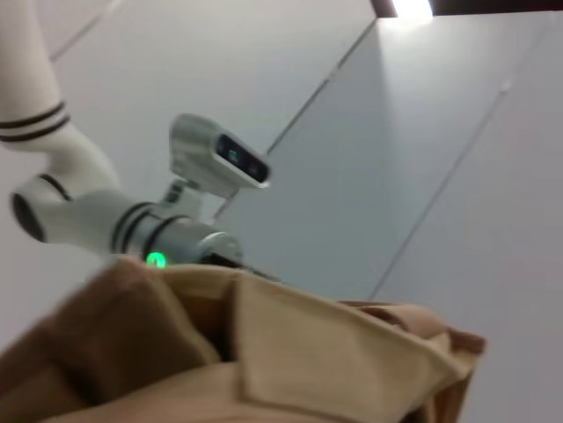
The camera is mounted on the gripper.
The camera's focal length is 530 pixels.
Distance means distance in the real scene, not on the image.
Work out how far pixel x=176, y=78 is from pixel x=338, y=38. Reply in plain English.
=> Around 436 mm, point to point.
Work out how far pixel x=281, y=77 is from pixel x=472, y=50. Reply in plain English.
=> Around 376 mm, point to point.
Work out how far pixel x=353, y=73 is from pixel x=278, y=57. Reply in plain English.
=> Around 177 mm, point to point.
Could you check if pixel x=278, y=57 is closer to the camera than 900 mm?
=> no
